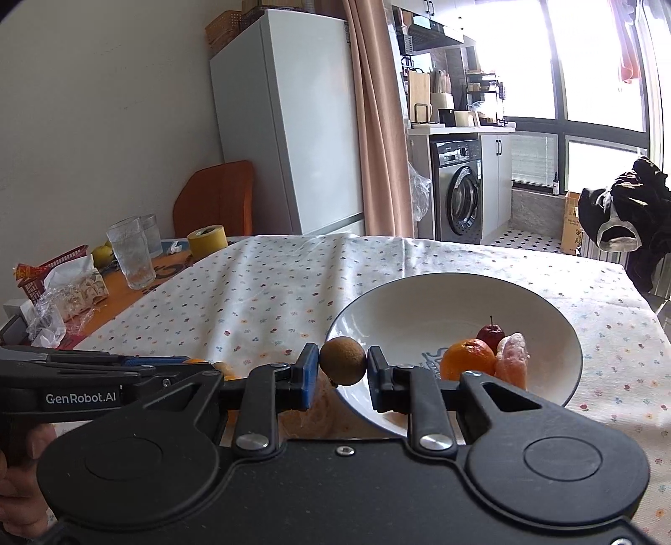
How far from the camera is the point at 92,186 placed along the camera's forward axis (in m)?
0.944

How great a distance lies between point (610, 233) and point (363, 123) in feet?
3.387

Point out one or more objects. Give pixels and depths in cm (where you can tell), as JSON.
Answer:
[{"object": "ribbed glass", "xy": [131, 257]}, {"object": "white bowl", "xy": [420, 289], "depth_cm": 31.4}, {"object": "peeled pink segment", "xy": [513, 361], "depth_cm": 18.8}, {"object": "small red fruit", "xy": [490, 333], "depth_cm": 24.3}]

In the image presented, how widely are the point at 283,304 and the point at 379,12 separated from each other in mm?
1327

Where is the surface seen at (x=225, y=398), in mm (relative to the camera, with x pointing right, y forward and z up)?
(-35, 83, -36)

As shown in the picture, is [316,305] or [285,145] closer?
[316,305]

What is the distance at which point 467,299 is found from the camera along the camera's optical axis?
0.981 ft

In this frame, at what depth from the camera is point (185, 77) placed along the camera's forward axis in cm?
108.4

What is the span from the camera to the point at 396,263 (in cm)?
44.7

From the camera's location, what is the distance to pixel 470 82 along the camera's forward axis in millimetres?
2241

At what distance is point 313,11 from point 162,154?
0.925 metres

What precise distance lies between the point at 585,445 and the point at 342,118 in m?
1.251

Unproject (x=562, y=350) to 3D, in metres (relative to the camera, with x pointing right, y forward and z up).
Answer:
(0.173, 0.201, -0.059)

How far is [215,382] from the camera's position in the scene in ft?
0.269

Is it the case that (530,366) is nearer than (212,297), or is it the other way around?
(530,366)

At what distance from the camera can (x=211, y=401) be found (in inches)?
2.91

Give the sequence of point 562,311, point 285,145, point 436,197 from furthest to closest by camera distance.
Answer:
point 436,197, point 285,145, point 562,311

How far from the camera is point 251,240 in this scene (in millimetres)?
626
